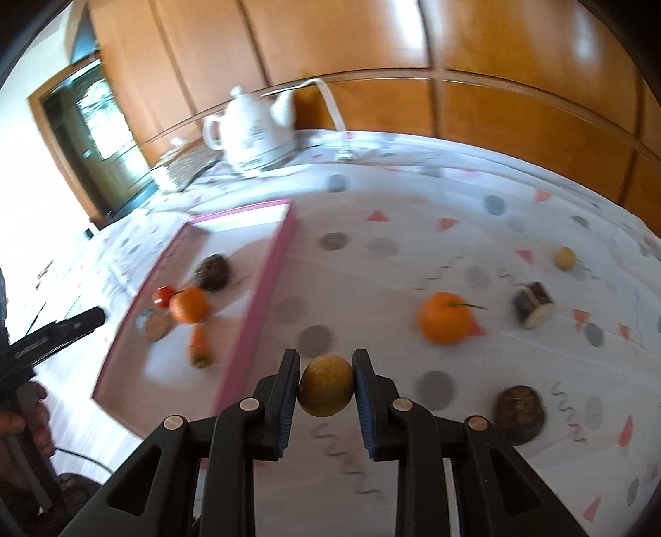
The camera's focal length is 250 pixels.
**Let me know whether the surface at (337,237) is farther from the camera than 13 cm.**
yes

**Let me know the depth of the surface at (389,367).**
18.0 cm

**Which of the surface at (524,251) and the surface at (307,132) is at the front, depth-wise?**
the surface at (524,251)

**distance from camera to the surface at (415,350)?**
18.4 cm

